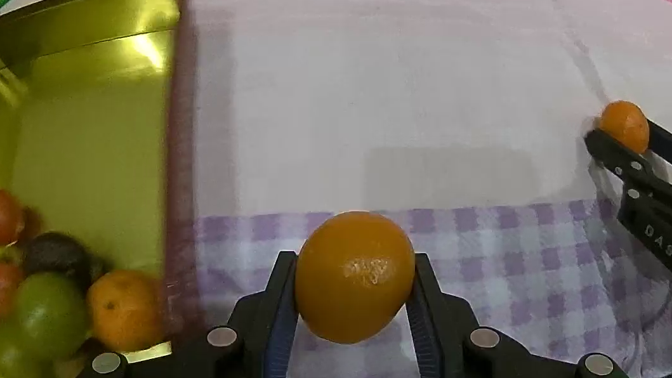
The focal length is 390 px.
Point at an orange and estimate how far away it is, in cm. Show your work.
Location: (357, 262)
Opposite edges: (295, 270), (412, 284)
Span in the image = sqrt((412 - 295)^2 + (284 - 270)^2) = 118 px
Actual span ≈ 3.2 cm
Distance from the camera = focal length * actual span / span in the image = 390 * 3.2 / 118 = 10.6 cm
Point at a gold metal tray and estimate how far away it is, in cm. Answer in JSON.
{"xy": [51, 108], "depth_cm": 19.0}
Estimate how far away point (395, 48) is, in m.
0.236
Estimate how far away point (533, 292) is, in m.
0.184
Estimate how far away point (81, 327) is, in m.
0.121
